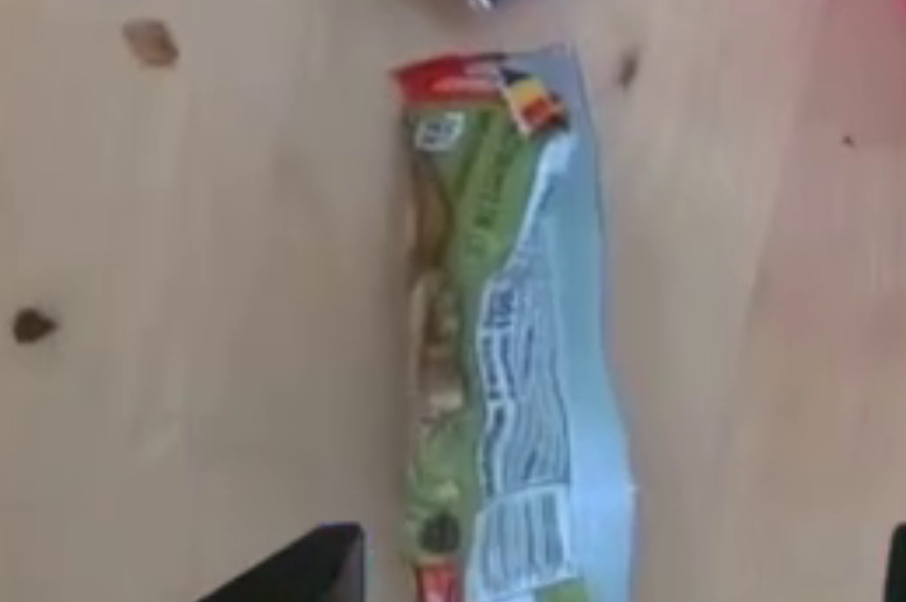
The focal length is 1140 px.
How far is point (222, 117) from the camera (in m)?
0.198
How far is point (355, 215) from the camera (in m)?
0.204
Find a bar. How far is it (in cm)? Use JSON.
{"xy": [508, 421], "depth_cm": 18.7}
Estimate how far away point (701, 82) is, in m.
0.214
